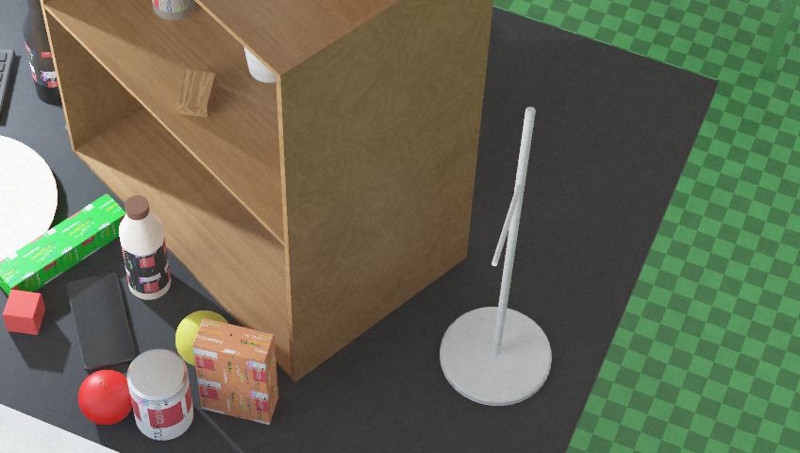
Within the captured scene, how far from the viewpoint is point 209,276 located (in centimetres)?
226.8

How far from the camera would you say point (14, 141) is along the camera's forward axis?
2382 mm

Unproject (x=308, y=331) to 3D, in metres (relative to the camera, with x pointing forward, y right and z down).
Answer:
(2.113, -0.116, 0.132)

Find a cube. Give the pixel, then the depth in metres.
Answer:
(24, 311), 2.188 metres

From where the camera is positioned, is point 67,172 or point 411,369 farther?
point 67,172

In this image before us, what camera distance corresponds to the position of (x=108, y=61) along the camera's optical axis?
82.11 inches

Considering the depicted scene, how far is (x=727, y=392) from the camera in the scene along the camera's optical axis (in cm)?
316.6

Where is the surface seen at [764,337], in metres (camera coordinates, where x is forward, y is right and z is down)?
(3.238, 0.702, 0.213)

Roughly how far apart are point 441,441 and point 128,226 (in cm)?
48.3

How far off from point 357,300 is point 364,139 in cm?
32.6

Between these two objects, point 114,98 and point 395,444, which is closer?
point 395,444

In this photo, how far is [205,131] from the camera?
202.6 cm

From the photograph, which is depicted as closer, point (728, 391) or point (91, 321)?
point (91, 321)

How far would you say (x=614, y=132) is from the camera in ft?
8.003

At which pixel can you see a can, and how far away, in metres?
[160,394], 2.044 metres

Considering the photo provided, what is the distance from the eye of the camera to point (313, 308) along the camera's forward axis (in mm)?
2080

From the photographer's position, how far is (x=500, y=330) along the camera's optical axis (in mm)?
2148

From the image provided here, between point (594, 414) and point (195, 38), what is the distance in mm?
1328

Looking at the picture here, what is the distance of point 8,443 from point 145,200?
15.82 inches
